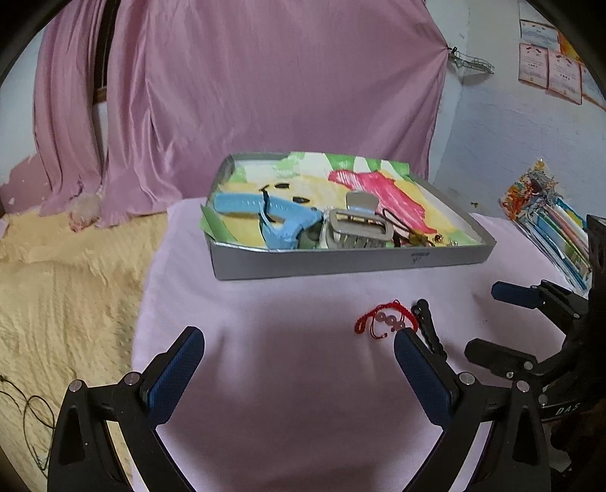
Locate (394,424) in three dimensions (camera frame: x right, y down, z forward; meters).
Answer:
(0.057, 0.098, 0.109)

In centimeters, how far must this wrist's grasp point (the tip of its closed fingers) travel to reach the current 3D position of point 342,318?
4.9

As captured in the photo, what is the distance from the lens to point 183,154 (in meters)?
0.704

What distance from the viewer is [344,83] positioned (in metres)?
0.767

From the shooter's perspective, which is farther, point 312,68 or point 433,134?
point 433,134

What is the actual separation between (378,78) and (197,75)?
0.764 metres

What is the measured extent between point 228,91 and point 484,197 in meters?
1.340

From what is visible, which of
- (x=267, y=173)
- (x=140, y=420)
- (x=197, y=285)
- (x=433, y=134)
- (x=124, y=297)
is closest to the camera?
(x=140, y=420)

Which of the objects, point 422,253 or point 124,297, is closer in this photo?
point 422,253

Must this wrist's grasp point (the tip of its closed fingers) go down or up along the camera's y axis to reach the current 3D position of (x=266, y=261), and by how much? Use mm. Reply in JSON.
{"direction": "up", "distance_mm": 37}

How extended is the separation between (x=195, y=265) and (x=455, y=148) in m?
1.545

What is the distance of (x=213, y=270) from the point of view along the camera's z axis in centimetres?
17.2

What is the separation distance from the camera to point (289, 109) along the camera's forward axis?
2.607 ft

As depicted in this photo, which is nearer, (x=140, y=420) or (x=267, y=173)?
(x=140, y=420)

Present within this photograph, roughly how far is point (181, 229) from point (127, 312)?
0.318 metres

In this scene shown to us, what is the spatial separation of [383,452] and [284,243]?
159 mm

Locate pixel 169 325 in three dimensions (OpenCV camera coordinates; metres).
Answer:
(-0.090, 0.043, 0.140)

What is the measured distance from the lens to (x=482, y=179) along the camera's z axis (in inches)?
36.80

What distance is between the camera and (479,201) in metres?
0.981

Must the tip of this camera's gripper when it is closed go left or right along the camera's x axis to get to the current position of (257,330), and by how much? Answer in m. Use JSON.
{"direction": "left", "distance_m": 0.028}

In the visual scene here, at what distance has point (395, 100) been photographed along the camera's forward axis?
83.2 centimetres

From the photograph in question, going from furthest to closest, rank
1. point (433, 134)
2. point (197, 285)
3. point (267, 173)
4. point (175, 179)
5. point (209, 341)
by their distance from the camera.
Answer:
point (433, 134) > point (175, 179) > point (267, 173) > point (197, 285) > point (209, 341)

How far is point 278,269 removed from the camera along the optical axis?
0.179 meters

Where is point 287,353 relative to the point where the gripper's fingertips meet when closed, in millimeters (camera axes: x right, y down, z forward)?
(-7, 22, 10)

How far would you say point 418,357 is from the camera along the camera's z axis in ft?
0.266

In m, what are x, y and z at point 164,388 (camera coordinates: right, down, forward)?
(-0.047, 0.043, 0.063)

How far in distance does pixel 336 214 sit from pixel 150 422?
0.206 metres
